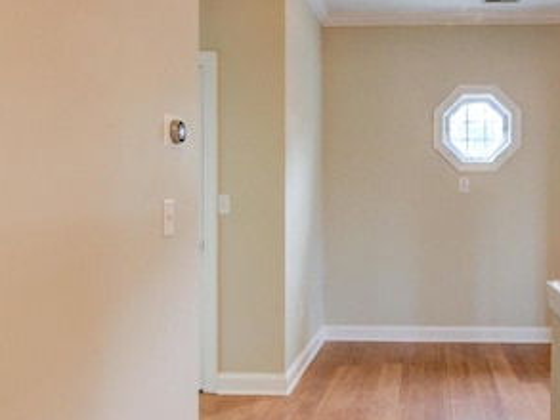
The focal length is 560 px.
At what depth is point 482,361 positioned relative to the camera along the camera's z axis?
12.8ft

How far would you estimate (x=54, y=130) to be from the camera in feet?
4.37

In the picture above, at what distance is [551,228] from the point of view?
4192 millimetres

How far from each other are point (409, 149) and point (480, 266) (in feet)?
3.59

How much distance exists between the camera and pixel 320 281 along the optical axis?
4.46m

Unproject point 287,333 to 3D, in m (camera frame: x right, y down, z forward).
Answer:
(0.07, 0.75, 3.46)

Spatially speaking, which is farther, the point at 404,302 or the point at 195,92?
the point at 404,302

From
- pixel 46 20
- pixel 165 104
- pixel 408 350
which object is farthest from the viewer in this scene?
pixel 408 350

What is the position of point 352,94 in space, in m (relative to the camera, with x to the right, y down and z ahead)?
(0.61, -0.93, 4.50)

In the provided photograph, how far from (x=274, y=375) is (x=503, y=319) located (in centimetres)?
204

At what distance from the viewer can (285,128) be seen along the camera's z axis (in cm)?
335

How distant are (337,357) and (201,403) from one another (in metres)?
1.17

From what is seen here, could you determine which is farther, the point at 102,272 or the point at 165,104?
the point at 165,104

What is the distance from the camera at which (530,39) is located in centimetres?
420

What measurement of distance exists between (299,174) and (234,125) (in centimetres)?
62

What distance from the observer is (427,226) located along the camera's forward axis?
4421mm

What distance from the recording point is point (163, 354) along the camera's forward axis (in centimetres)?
186

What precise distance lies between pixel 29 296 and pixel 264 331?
2.24m

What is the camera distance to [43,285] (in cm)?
130

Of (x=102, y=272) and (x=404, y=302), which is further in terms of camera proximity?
(x=404, y=302)

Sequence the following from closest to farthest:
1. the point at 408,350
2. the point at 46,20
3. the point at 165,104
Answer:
1. the point at 46,20
2. the point at 165,104
3. the point at 408,350

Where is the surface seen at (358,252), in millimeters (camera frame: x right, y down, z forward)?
(656, 349, 4534)

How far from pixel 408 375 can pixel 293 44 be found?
227cm
